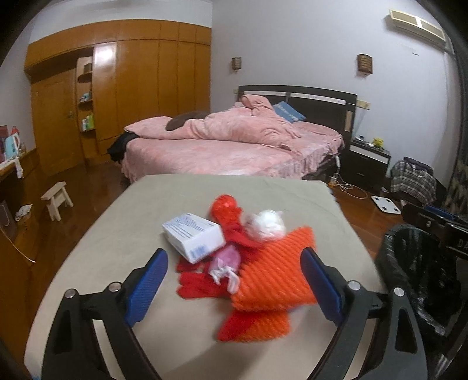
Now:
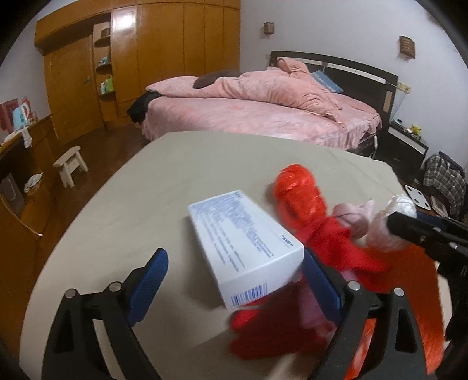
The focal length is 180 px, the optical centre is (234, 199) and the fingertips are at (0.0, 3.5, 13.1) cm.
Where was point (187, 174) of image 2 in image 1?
[158, 206]
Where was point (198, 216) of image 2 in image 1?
[169, 227]
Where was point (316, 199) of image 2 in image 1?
[231, 214]
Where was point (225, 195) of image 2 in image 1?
[181, 215]
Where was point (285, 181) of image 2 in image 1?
[214, 205]
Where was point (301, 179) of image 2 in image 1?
[224, 203]
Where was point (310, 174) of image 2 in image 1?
[233, 199]
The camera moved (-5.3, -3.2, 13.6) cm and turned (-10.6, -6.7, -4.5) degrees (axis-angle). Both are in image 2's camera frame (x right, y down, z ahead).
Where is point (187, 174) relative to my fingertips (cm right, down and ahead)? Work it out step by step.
Match in image 1: (158, 206)
Lens distortion: small
Corrected for the turn = (158, 206) rotated by (10.6, 6.7, 4.5) degrees = (182, 168)
Parallax in y = 168 - 174 = -6 px, too small to triangulate
Depth: about 26.5 cm
Right of the camera: about -7.2 cm
Down from the camera: about -3.8 cm
From the fingertips = (right, down, depth) - fingertips = (-7.2, -3.8, 26.5) - (0.0, 3.5, 13.1) = (-7.2, -7.3, 13.4) cm
Is that point where the fingertips would close? no
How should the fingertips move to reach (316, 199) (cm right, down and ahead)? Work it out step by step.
Match in image 1: (231, 214)
Lens distortion: too large to triangulate
Depth: about 17.7 cm
Right of the camera: about 8.7 cm
Down from the camera: about 0.0 cm
From the fingertips = (right, down, depth) - fingertips = (8.7, 0.0, 17.7) - (0.0, 3.5, 13.1) = (8.7, -3.5, 4.6) cm
Is that point where the fingertips would close? no
